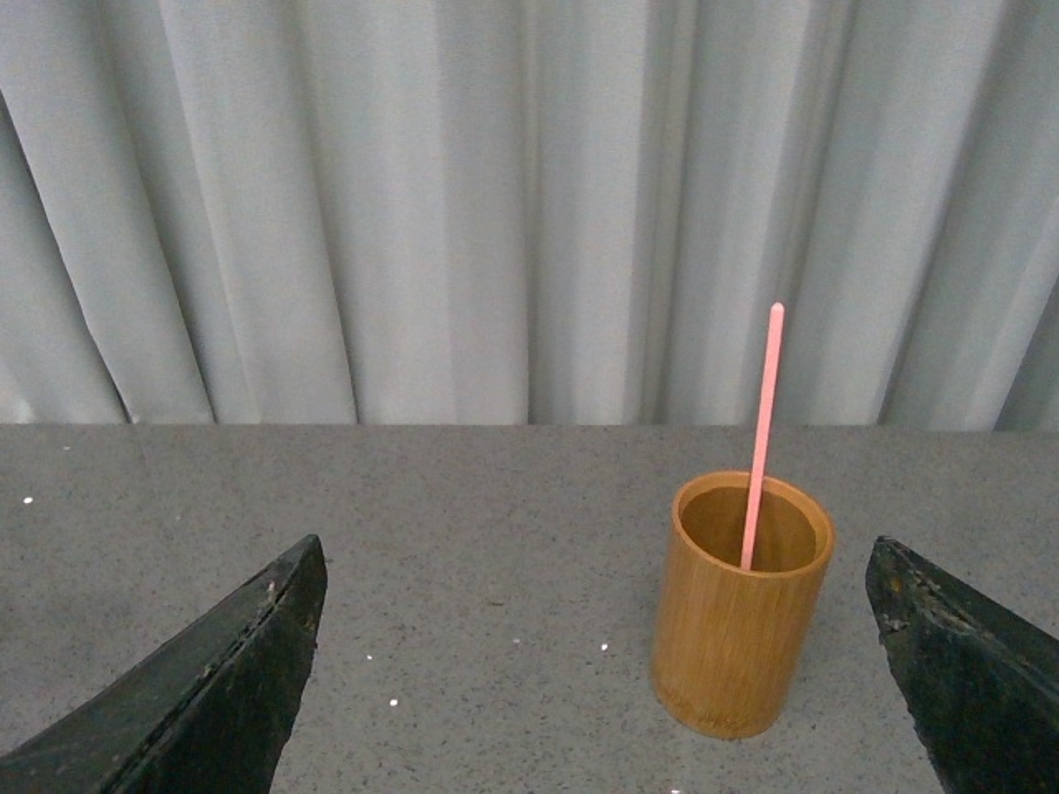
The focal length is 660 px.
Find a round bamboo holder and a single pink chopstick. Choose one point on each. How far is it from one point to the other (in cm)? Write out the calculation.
Round bamboo holder: pixel (740, 626), depth ~ 32.4 cm
Single pink chopstick: pixel (760, 434), depth ~ 36.2 cm
Difference in the image plane ~ 9.6 cm
Depth difference = 36.2 - 32.4 = 3.8 cm
Distance = sqrt(difference in the image plane**2 + depth difference**2) = sqrt(9.6**2 + 3.8**2) = 10.3 cm
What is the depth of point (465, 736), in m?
0.372
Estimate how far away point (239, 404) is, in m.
0.658
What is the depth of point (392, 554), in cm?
49.8
